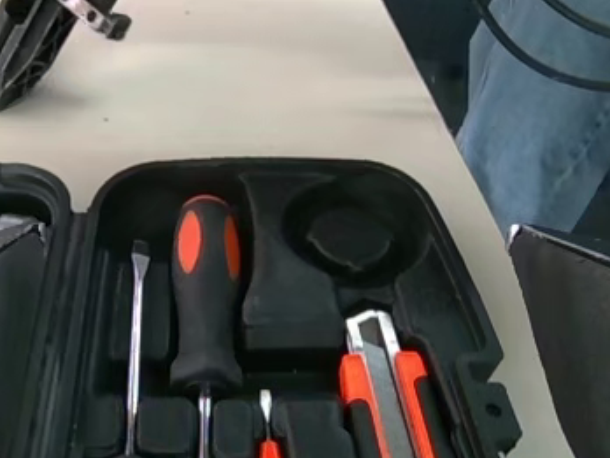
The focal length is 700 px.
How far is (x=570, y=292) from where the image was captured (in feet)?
0.29

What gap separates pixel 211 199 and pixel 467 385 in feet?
0.41

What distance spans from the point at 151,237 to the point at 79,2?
0.397 ft

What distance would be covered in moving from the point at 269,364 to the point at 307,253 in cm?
5.2

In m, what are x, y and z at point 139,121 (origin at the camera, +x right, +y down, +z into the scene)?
(-0.085, -0.055, 0.352)

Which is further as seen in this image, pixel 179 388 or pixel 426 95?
pixel 426 95

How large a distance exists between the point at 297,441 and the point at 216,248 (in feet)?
0.27

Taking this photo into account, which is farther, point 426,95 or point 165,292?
point 426,95

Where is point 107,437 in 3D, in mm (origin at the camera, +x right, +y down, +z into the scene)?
(-61, 64, 210)

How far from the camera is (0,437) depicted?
7.8cm

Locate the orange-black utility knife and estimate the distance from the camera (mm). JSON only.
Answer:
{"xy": [398, 439], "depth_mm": 223}

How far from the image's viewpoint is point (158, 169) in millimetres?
291

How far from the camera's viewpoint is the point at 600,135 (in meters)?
0.81

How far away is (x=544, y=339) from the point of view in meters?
0.10

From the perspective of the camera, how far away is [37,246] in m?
0.10

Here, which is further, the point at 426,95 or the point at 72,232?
the point at 426,95

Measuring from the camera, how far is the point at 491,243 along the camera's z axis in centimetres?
31.6

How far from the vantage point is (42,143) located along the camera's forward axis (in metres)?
0.34
